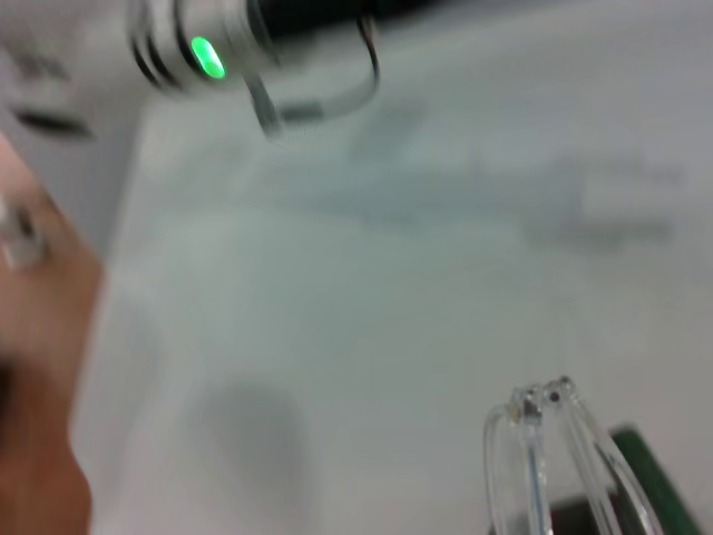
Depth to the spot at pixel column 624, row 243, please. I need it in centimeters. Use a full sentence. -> The spot at pixel column 624, row 243 is at a depth of 40.4 cm.
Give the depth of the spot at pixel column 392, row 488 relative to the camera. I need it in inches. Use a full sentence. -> The z-distance from the camera to the spot at pixel column 392, row 488 is 13.1 in.
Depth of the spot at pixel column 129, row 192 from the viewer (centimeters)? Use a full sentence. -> The camera sees the spot at pixel column 129, row 192 at a depth of 54.0 cm.
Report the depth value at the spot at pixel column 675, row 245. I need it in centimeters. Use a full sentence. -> The camera sees the spot at pixel column 675, row 245 at a depth of 39.2 cm.
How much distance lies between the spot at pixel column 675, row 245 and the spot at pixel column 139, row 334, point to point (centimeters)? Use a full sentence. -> Going straight from the spot at pixel column 675, row 245 to the spot at pixel column 139, row 334 covers 33.0 cm.
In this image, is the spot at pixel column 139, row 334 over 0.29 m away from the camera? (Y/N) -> Y
